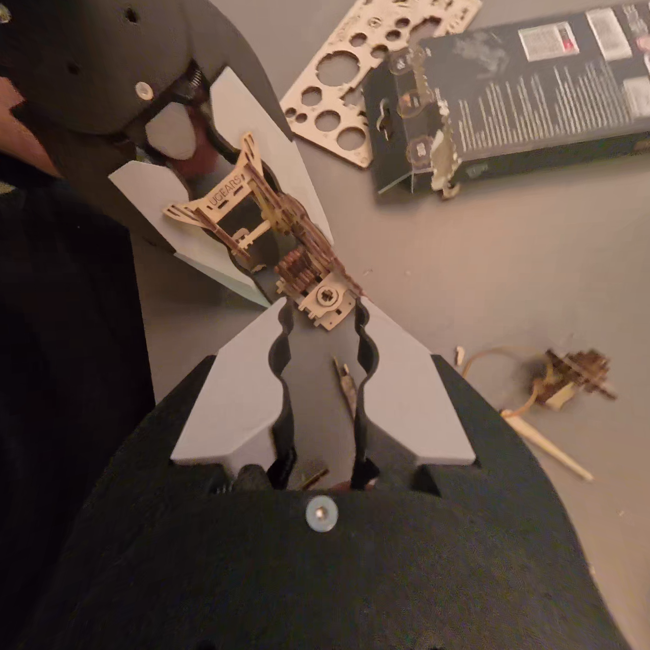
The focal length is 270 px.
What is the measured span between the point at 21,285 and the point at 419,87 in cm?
32.0

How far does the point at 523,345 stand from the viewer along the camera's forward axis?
0.17m

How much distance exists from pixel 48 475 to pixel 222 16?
10.62 inches

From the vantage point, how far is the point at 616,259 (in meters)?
0.17

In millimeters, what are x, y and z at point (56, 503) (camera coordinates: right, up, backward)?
(-170, -113, -172)

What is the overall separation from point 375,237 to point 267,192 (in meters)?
0.08

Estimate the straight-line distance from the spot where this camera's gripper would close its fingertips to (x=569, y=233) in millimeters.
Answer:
164

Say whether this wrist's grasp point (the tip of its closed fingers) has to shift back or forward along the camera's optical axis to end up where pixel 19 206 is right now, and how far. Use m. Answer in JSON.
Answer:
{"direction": "forward", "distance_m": 0.076}

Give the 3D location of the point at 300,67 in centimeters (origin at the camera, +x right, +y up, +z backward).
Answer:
(-2.0, 21.0, -22.2)

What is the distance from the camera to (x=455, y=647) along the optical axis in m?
0.04

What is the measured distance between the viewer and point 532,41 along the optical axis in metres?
0.17

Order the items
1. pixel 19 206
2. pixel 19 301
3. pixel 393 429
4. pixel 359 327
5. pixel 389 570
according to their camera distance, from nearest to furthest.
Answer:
pixel 389 570 → pixel 393 429 → pixel 359 327 → pixel 19 301 → pixel 19 206

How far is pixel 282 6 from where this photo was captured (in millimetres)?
236

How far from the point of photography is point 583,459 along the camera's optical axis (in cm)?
15.2

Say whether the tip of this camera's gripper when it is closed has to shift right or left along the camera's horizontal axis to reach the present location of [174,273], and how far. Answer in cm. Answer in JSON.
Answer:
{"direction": "left", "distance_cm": 11.1}

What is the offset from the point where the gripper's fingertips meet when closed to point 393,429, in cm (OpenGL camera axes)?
(1.7, -4.1, 8.4)

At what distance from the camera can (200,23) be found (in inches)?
4.59

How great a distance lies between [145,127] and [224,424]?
15.2cm

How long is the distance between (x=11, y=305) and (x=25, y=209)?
8.7 centimetres

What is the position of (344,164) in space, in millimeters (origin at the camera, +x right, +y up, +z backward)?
(15, 120, -203)

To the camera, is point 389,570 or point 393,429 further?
point 393,429

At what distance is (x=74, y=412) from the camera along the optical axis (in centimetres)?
18.8

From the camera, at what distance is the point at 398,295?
7.11 inches

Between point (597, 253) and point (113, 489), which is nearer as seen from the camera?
point (113, 489)

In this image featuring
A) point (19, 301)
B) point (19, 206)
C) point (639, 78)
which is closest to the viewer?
point (639, 78)

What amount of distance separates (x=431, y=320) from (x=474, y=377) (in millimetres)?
43

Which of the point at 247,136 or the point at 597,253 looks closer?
the point at 247,136
